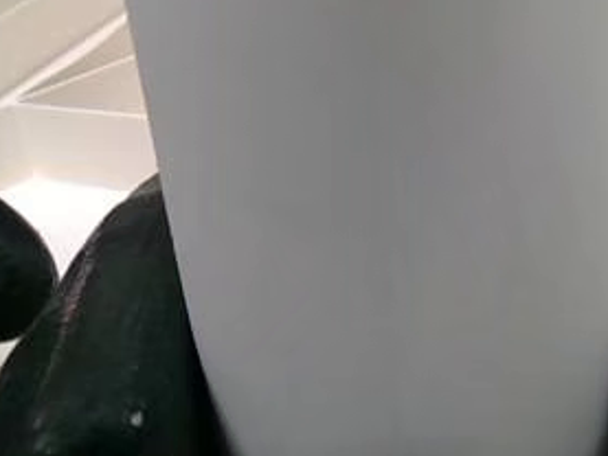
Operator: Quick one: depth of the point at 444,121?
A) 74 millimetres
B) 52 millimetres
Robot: B) 52 millimetres
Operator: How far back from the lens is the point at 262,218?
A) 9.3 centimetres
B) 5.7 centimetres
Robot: B) 5.7 centimetres
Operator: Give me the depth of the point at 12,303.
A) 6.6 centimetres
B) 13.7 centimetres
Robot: B) 13.7 centimetres
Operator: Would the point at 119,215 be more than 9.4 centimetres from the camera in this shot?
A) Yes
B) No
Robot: B) No
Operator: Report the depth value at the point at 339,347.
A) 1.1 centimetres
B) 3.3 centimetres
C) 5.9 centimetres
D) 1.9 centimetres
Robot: C) 5.9 centimetres
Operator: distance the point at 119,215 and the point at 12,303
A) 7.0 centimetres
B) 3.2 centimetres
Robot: A) 7.0 centimetres
